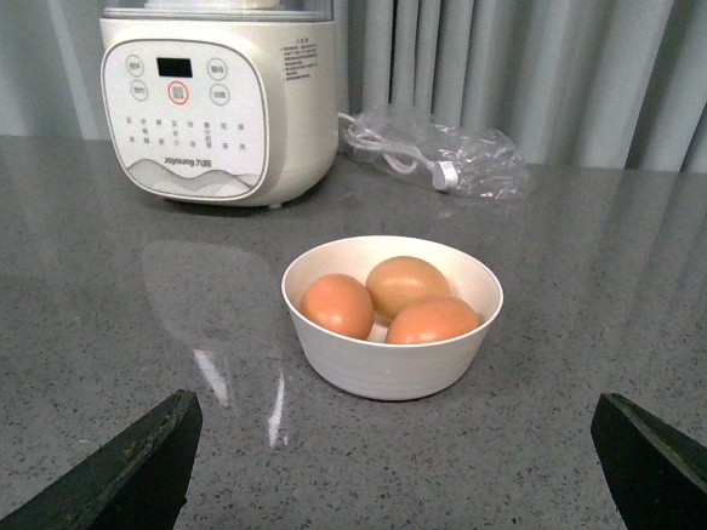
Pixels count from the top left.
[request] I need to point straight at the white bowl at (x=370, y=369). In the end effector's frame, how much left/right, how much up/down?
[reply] It's 0.2 cm right and 7.4 cm down.
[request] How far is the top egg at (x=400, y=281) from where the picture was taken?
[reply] Roughly 27.9 cm from the viewpoint.
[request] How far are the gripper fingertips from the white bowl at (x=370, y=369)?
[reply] Around 12.8 cm, I'd say.
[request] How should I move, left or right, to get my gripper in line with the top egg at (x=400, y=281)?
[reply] Right, no doubt.
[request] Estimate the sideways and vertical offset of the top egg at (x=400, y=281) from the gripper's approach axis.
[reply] The gripper should go 2.1 cm right and 6.2 cm down.
